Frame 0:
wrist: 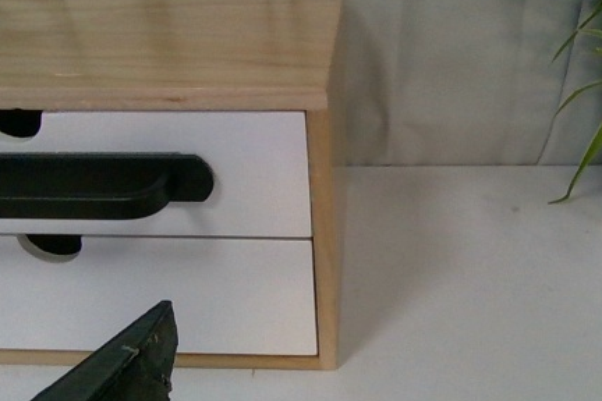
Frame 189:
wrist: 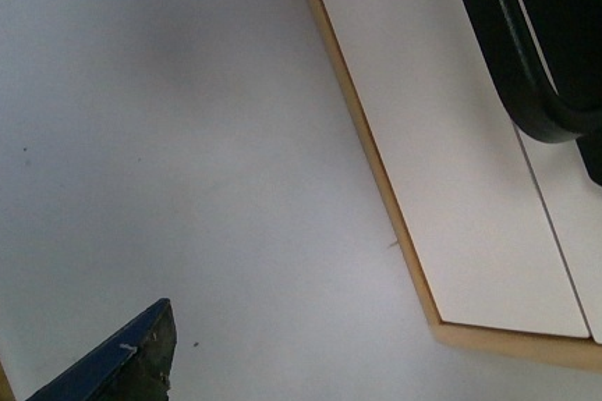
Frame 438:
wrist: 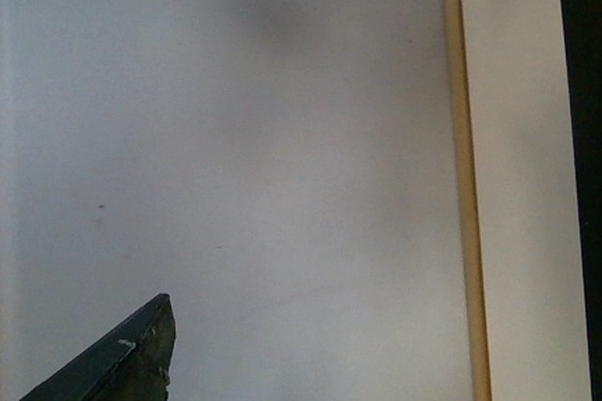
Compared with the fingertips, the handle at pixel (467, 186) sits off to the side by 46 mm to the right.
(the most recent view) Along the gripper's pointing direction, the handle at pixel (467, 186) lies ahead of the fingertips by 144 mm.
